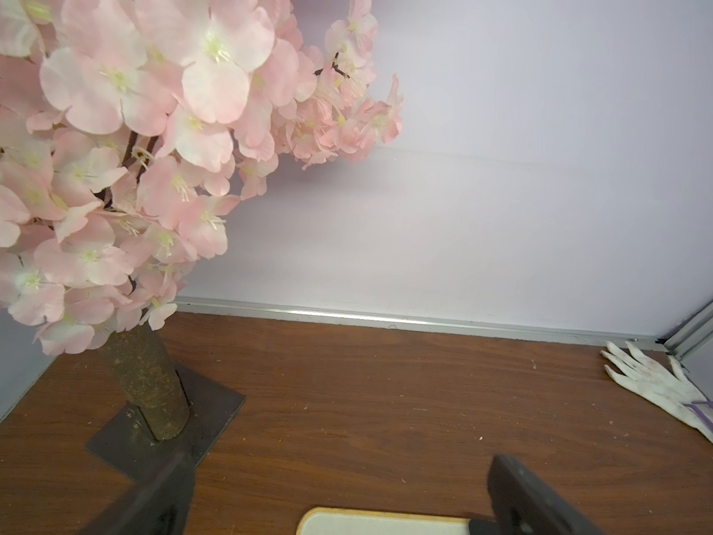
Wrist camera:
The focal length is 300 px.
The estimated depth of pixel (93, 122) from the camera is 10.6 cm.
The distance between the lens and pixel (276, 452) is 37.0 cm.
Pixel (689, 19) and pixel (116, 23) sit about 52.5 cm from each other.
Pixel (299, 302) appears at a camera distance of 55.6 cm.
Between pixel (116, 23) and pixel (432, 498), the one lying at greater depth is pixel (432, 498).
